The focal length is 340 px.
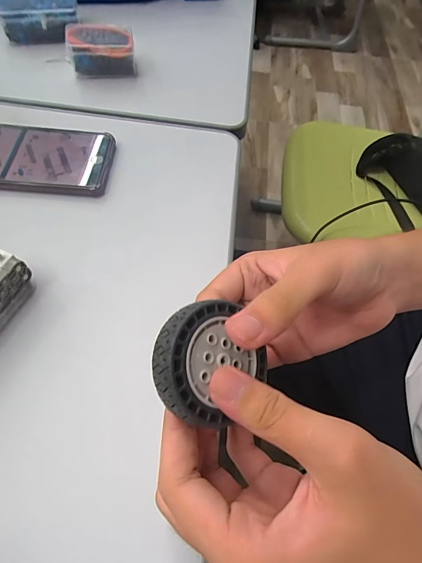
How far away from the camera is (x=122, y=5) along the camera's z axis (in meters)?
0.486

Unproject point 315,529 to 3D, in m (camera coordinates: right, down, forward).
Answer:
(0.041, 0.096, 0.129)

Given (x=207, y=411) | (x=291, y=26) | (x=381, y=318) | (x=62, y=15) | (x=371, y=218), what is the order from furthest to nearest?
(x=291, y=26), (x=371, y=218), (x=62, y=15), (x=381, y=318), (x=207, y=411)

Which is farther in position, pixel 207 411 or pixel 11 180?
pixel 11 180

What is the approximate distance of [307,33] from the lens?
155.1 centimetres

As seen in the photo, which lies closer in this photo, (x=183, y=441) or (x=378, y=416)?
(x=183, y=441)

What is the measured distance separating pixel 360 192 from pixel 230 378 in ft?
2.288

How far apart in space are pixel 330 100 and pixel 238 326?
60.33 inches

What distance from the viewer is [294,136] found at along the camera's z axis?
31.77 inches

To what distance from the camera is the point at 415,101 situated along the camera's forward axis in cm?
141.0

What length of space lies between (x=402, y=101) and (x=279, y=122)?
0.564 m

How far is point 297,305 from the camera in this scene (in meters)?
0.167

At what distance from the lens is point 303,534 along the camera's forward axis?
128mm

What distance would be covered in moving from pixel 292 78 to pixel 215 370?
5.319 ft

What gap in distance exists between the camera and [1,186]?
31.3 cm

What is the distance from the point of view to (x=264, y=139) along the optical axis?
1308 mm

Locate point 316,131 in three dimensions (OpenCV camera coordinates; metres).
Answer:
(0.260, -0.365, 0.812)

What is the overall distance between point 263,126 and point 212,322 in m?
1.338

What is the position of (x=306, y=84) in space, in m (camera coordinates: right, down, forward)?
(0.416, -0.845, 1.429)

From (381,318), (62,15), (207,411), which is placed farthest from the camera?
(62,15)

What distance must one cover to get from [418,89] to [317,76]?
17.79 inches

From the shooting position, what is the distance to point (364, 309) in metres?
0.215

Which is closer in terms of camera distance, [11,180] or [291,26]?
[11,180]
